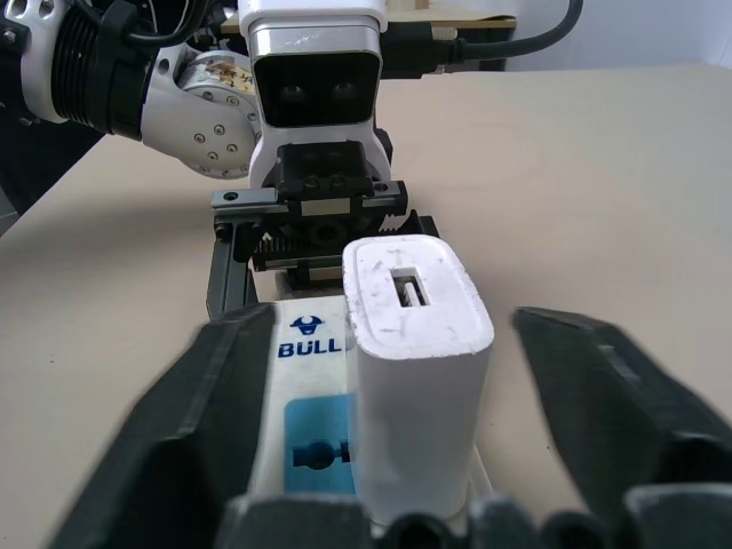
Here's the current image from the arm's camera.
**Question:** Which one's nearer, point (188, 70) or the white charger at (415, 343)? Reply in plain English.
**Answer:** That would be the white charger at (415, 343).

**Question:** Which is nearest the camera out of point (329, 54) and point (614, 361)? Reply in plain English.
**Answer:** The nearer one is point (614, 361).

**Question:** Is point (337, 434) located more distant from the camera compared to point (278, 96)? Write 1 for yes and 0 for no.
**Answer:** 0

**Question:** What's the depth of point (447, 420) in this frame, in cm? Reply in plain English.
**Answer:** I'd estimate 9.0cm.

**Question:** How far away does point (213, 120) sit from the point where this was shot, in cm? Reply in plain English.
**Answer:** About 23.5cm from the camera.

